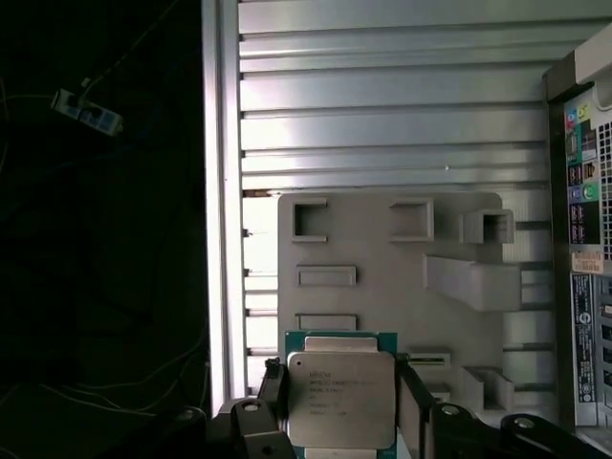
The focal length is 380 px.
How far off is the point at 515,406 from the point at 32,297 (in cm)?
140.2

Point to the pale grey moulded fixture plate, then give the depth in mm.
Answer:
[373, 248], 367 mm

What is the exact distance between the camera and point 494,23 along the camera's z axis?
37.0cm

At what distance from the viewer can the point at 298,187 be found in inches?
14.97

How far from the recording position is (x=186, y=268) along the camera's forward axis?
1214mm

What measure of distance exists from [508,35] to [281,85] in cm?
22.9

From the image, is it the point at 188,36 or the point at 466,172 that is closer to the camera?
the point at 466,172

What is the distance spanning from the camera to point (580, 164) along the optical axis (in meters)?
0.331

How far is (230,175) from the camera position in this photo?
382mm

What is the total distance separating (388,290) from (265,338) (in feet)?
0.432

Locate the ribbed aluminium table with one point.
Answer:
[382,96]

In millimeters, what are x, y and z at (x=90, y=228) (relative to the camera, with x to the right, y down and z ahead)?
(-694, -28, 1221)

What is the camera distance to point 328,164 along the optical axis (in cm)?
37.8

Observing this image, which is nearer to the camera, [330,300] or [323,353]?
[323,353]

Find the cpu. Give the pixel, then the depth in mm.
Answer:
(340, 387), 148 mm

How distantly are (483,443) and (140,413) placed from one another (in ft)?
4.506

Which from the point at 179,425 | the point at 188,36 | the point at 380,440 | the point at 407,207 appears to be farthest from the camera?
the point at 188,36

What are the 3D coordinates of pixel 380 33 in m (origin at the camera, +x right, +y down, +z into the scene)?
(0.076, -0.203, 0.376)

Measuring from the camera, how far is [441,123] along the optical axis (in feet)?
1.222

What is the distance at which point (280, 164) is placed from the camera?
380 mm
